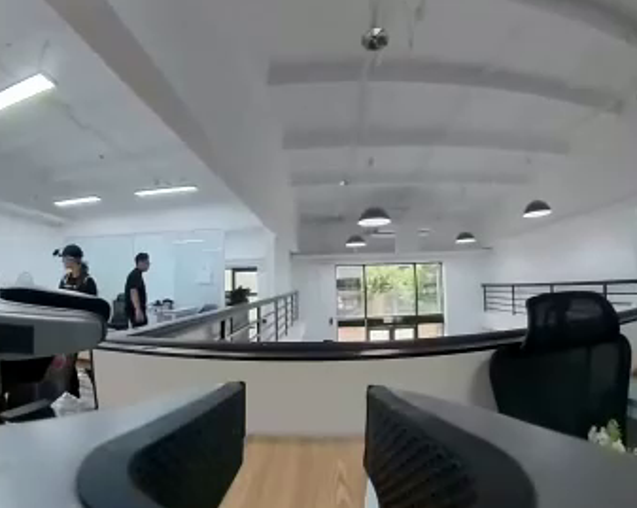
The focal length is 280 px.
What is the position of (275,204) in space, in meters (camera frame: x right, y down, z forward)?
(-0.739, -0.840, 4.765)

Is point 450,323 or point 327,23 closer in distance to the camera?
point 327,23

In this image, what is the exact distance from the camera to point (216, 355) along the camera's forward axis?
0.837 m

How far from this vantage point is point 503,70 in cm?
298.4

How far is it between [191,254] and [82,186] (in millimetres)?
3258

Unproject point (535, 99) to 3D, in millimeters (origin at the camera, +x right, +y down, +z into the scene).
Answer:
(3267, -2288, 3370)

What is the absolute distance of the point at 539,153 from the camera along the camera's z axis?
15.719 ft

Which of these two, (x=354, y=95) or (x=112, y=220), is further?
(x=112, y=220)

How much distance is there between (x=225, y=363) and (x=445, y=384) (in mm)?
682

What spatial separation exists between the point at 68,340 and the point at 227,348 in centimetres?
80.4

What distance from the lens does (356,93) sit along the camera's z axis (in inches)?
140.45

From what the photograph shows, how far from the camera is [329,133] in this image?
4.640 metres

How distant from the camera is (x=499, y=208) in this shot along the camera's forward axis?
21.987 ft

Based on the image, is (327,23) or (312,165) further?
(312,165)

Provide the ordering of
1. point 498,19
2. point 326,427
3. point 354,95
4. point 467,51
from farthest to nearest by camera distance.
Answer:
point 354,95 > point 467,51 > point 498,19 > point 326,427

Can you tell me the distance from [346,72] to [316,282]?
4736 millimetres

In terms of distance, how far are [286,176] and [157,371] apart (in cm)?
523.6

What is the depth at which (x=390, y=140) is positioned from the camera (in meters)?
4.627

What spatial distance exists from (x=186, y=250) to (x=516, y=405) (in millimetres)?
5851

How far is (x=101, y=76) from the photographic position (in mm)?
2596

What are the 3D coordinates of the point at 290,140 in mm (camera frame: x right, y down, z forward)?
(-474, -1932, 4629)

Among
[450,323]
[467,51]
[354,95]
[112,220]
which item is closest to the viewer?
[467,51]

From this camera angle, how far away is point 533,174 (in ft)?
18.385
